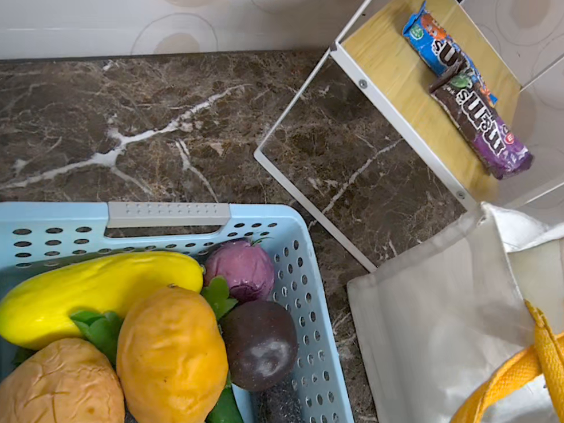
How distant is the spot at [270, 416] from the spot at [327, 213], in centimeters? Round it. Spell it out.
twenty-three centimetres
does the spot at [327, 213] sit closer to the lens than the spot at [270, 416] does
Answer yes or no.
no
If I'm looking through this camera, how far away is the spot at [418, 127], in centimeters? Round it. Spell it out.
thirty-three centimetres
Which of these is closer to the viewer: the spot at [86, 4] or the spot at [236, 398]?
the spot at [236, 398]
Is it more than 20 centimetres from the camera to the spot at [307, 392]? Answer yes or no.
yes
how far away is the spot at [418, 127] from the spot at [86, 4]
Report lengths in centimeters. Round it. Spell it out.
thirty-one centimetres
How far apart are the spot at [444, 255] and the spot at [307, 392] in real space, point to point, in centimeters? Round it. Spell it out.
sixteen centimetres
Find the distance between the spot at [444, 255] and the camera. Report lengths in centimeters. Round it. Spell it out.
twenty-nine centimetres
